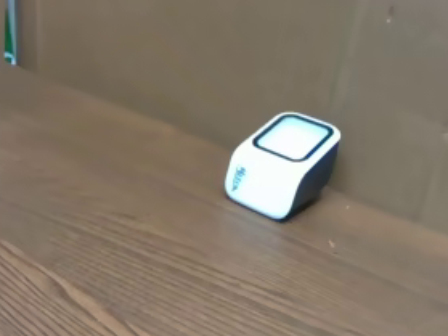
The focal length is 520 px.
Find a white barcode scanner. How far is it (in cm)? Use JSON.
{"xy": [281, 161], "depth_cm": 56.8}
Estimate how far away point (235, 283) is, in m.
0.454
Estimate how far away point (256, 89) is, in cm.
72.5
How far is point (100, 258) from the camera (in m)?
0.454
